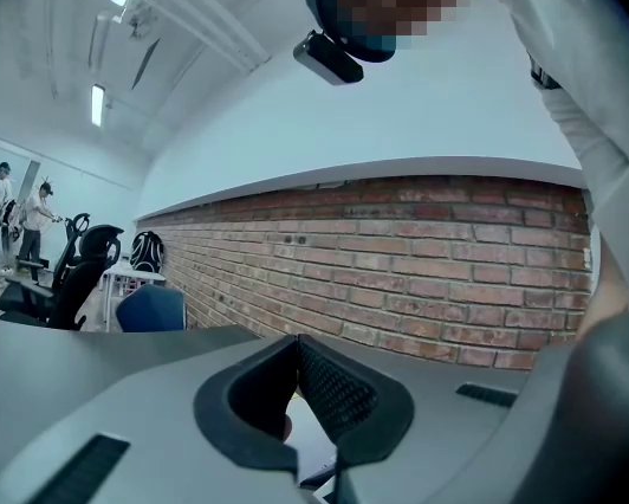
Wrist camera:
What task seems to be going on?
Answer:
Handling a small white object at a table
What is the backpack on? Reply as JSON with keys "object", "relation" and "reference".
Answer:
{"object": "backpack", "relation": "on", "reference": "white table"}
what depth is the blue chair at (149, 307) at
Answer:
74.4 centimetres
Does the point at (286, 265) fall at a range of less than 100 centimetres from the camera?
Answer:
Yes
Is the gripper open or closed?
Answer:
The gripper's fingertips look closed together at the far end.
